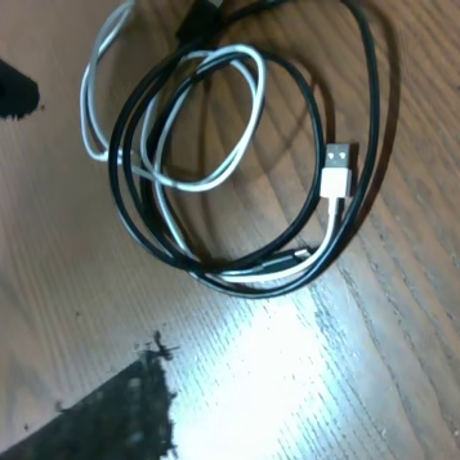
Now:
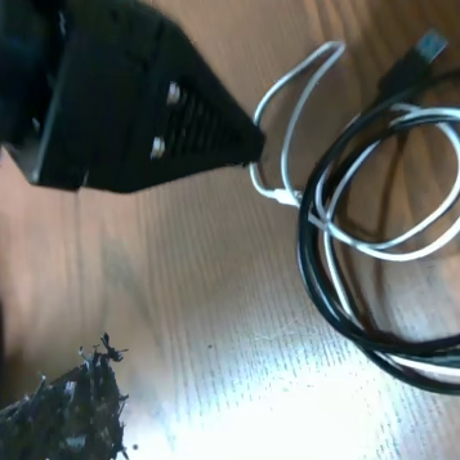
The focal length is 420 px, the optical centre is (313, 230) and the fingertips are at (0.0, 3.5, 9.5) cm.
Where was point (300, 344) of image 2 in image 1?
[152, 289]
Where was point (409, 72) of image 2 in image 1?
[200, 20]
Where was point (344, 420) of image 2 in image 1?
[198, 345]
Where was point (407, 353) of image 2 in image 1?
[232, 269]
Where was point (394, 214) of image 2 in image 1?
[210, 152]
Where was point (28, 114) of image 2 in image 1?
out of view
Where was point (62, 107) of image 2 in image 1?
out of view
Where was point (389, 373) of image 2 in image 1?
[224, 292]
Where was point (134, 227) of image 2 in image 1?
out of view
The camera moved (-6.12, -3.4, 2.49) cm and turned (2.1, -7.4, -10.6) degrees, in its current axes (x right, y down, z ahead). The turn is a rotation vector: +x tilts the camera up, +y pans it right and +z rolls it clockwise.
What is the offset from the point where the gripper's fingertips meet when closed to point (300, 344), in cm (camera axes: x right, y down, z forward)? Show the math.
In image 1: (152, 289)
Lens distortion: small
Without the rotation = (152, 289) rotated by (-2.1, 7.4, 10.6) degrees = (202, 277)
Parallax in x = 202 − 300 = -98 px
Pixels from centre = 202 − 313 = -111 px
Depth = (focal length × move right − pixels from centre × move ahead) ÷ parallax = (420 × (-6.12) − (-111) × 2.49) ÷ (-98) = (-2570.4 − (-276.39)) ÷ (-98) = -2294.01 ÷ (-98) = 23.4 cm
Right of the camera = (x − centre x) × depth ÷ focal length = (300 − 313) × 23.4 ÷ 420 = -0.7 cm
Down from the camera = (y − centre y) × depth ÷ focal length = (344 − 230) × 23.4 ÷ 420 = 6.4 cm
Offset = (right, down, depth) − fingertips = (-0.7, 6.4, 23.4) − (0.0, 3.5, 9.5) = (-0.7, 2.9, 13.9) cm
Between the fingers? no
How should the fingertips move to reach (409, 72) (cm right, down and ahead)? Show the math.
In image 1: (200, 20)
Lens distortion: small
Without the rotation = (200, 20) rotated by (-2.1, 7.4, 10.6) degrees = (295, 31)
Parallax in x = 295 − 409 = -114 px
Pixels from centre = 295 − 313 = -18 px
Depth = (focal length × move right − pixels from centre × move ahead) ÷ parallax = (420 × (-6.12) − (-18) × 2.49) ÷ (-114) = (-2570.4 − (-44.82)) ÷ (-114) = -2525.58 ÷ (-114) = 22.2 cm
Right of the camera = (x − centre x) × depth ÷ focal length = (409 − 313) × 22.2 ÷ 420 = 5.1 cm
Down from the camera = (y − centre y) × depth ÷ focal length = (72 − 230) × 22.2 ÷ 420 = -8.4 cm
Offset = (right, down, depth) − fingertips = (5.1, -8.4, 22.2) − (0.0, 3.5, 9.5) = (5.1, -11.9, 12.7) cm
Between the fingers? no
